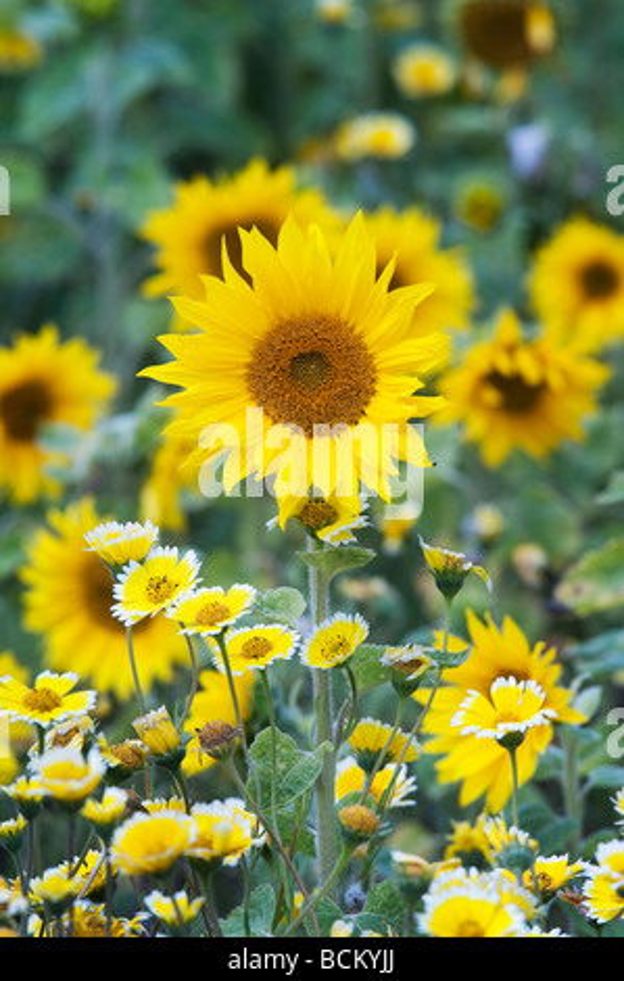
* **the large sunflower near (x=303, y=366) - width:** 6.1 inches.
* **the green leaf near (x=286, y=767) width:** 1.4 inches.
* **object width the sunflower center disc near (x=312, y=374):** 2.5 inches.
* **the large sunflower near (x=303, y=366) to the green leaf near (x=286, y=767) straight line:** 8.4 inches.
